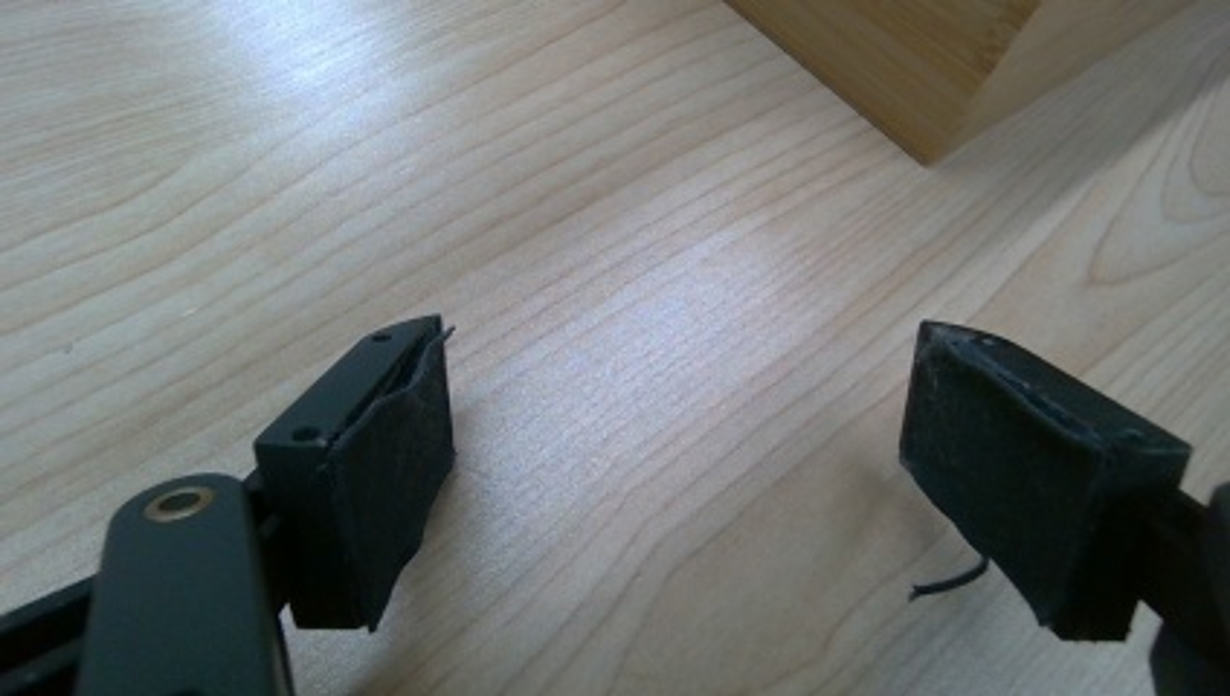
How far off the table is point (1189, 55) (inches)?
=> It's 0.0 inches up.
